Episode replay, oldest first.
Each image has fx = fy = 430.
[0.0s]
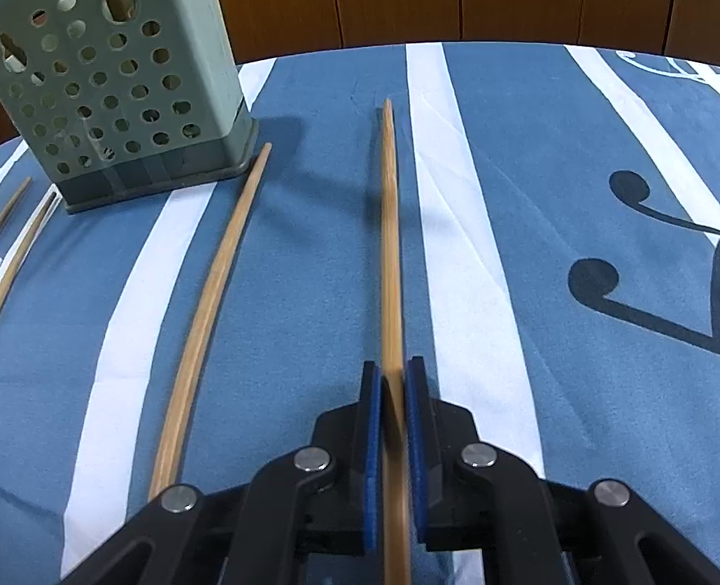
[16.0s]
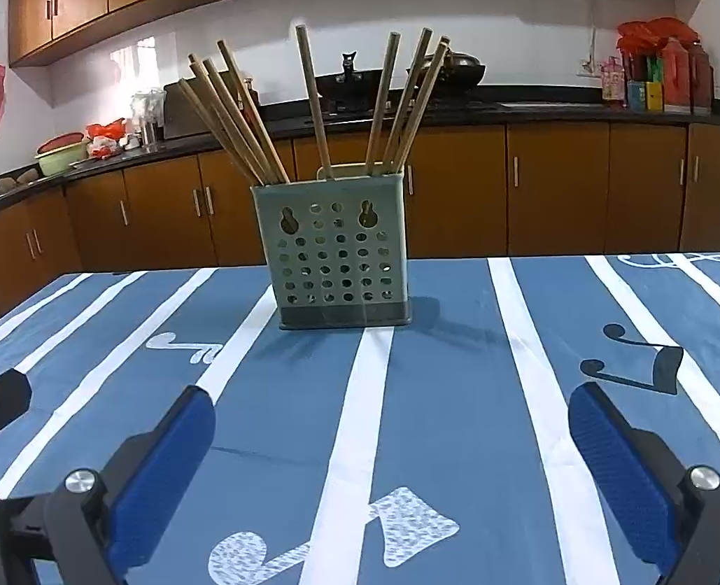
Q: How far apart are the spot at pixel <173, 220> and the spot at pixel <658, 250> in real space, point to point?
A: 2009 mm.
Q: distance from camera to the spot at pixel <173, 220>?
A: 1611 mm.
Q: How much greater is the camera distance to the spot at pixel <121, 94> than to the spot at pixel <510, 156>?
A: 539 mm.
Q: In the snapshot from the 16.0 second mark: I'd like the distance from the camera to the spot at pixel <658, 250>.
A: 1474 mm.
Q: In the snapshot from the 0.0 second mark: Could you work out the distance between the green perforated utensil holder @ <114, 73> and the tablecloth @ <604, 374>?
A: 236 mm.
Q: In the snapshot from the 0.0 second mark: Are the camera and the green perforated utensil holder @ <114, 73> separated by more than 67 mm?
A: Yes.
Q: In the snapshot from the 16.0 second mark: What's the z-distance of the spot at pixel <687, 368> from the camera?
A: 275 mm.
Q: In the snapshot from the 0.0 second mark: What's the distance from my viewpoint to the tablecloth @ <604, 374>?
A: 121 mm.
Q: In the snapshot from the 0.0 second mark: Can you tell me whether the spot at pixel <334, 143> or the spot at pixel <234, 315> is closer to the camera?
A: The spot at pixel <234, 315>.
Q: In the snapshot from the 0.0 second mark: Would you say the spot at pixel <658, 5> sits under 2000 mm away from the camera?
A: Yes.
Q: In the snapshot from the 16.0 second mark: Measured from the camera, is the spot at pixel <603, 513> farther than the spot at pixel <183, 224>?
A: No.
